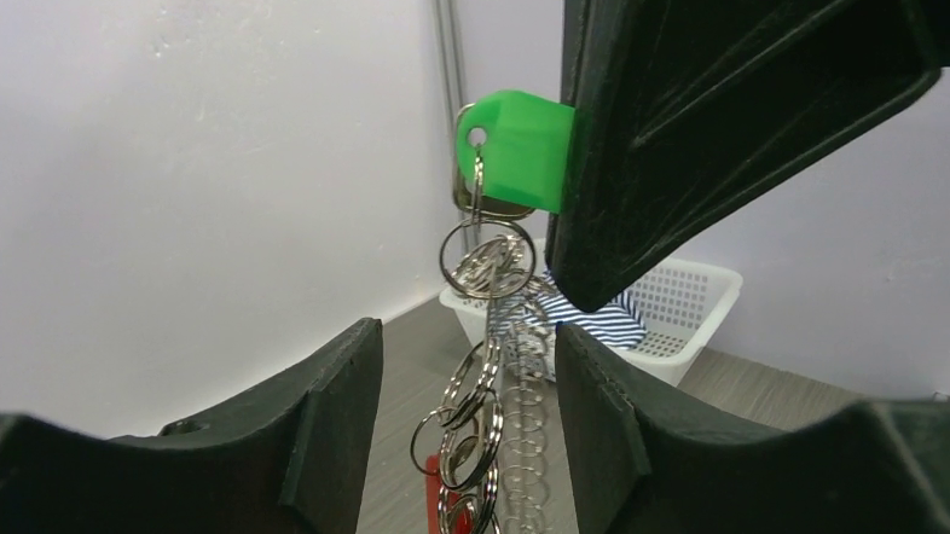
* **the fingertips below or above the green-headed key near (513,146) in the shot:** below
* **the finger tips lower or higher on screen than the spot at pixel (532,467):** higher
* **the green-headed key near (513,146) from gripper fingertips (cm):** 6.3
